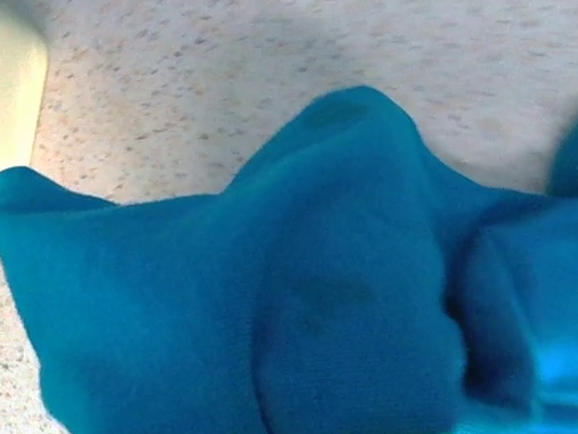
In camera coordinates, point <576, 328> has a depth of 0.18 m.
The scene depth at point <468, 218> is 0.20 m.
Relative to the camera, point <21, 39> sits at a depth of 0.25 m.
Seen from the camera, point <503, 197> lies at a depth of 0.20 m.
The vector from point <443, 90> to point <576, 328> has a length of 0.11 m.
The distance between the camera and point <150, 153> comes out to 0.25 m.
The photo places point <19, 118> at a depth of 0.25 m.
